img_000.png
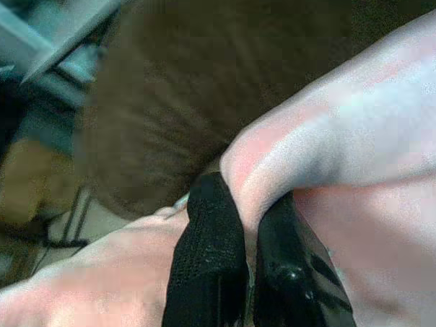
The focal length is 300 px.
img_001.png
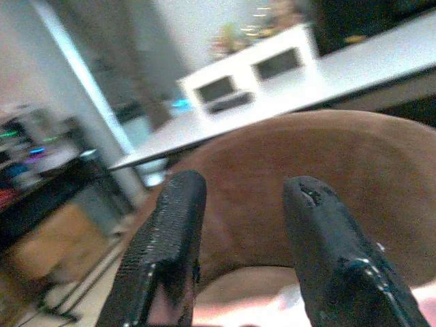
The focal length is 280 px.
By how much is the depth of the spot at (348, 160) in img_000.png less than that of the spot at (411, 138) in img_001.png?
42 centimeters
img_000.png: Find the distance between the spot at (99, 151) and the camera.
61 centimeters
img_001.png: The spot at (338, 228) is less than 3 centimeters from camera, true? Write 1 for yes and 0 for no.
0
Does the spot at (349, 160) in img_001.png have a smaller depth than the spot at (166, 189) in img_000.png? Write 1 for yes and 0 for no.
1
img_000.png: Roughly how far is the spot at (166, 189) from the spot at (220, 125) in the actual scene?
19 centimeters
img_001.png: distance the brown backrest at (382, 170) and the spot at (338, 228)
51 centimeters
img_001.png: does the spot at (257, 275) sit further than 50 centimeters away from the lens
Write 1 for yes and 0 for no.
1
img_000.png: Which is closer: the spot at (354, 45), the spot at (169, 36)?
the spot at (354, 45)
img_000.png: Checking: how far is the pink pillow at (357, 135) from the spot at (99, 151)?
61 centimeters
